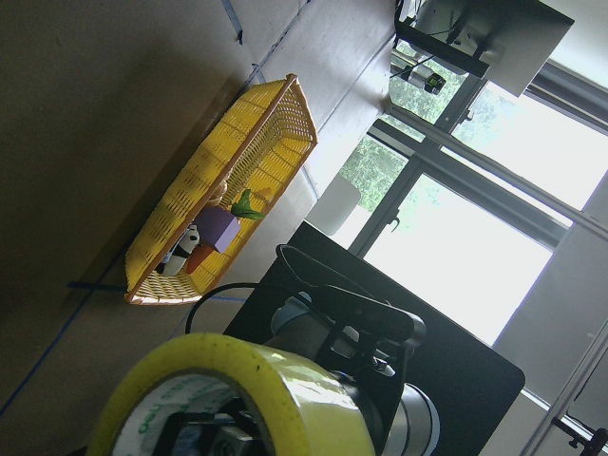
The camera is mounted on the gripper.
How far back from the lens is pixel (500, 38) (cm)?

Roughly 111.8 cm.

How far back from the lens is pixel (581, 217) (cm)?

Roughly 127.1 cm.

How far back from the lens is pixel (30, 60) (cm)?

Roughly 35.8 cm.

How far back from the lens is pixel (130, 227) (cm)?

Roughly 62.2 cm.

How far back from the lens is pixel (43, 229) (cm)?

Roughly 47.9 cm.

